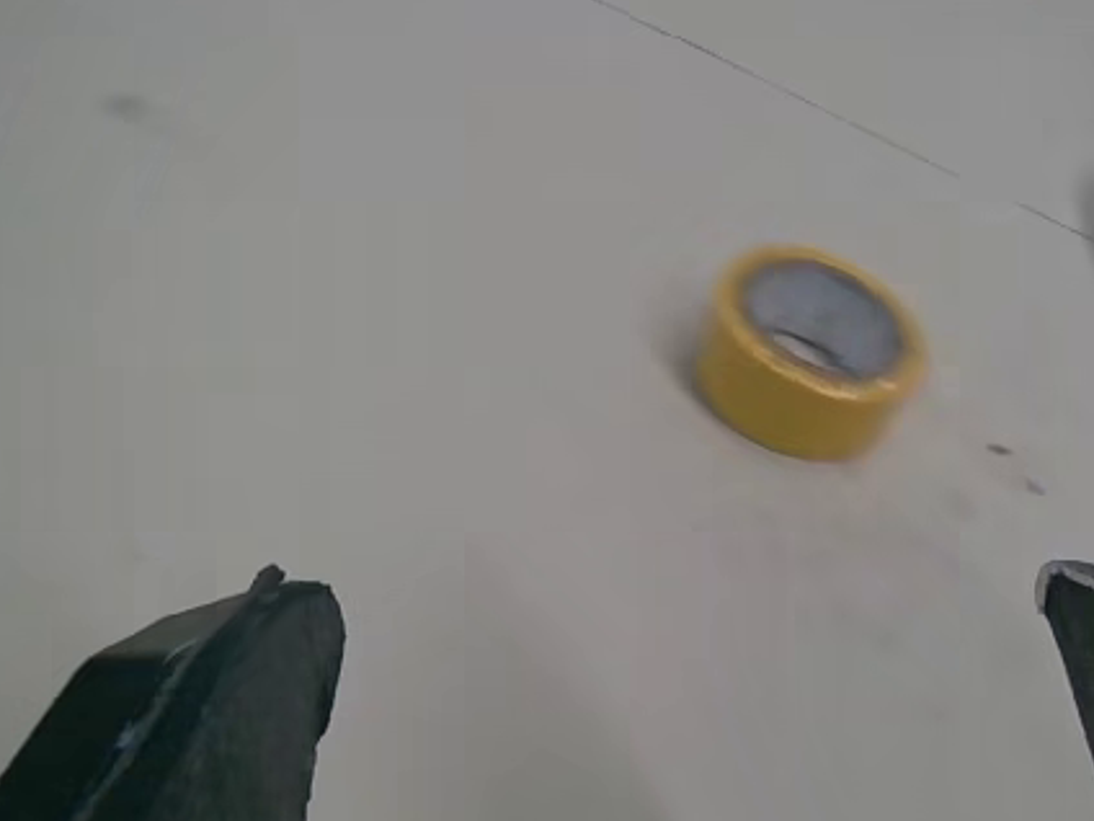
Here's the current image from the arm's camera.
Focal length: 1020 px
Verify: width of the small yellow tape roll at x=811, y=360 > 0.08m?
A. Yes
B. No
B.

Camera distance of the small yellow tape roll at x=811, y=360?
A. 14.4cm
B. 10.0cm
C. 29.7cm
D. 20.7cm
D.

